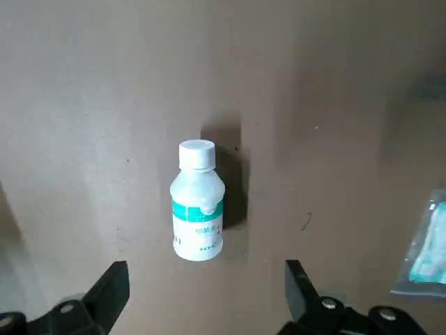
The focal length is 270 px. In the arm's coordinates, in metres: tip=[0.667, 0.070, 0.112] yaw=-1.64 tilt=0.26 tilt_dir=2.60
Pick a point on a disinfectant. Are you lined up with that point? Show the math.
Disinfectant: at (196, 205)
Spot straight below the gripper: (225, 200)
Offset right in the picture ≈ -0.021 m
Offset up in the picture ≈ 0.003 m
Picture right, in the arm's axes = (cos(yaw), sin(yaw)) = (cos(-1.64), sin(-1.64)) = (-0.069, -0.998)
Picture up, in the arm's axes = (-sin(yaw), cos(yaw)) = (0.998, -0.069)
Move = offset right · picture right + offset up · picture up = -0.021 · (-0.069, -0.998) + 0.003 · (0.998, -0.069) = (0.004, 0.021) m
New position = tip + move = (0.667, 0.070) + (0.004, 0.021) = (0.671, 0.091) m
Distance to move = √(0.004² + 0.021²) = 0.021 m
Lined up (within 0.02 m)? 0.021 ≥ 0.02, so no
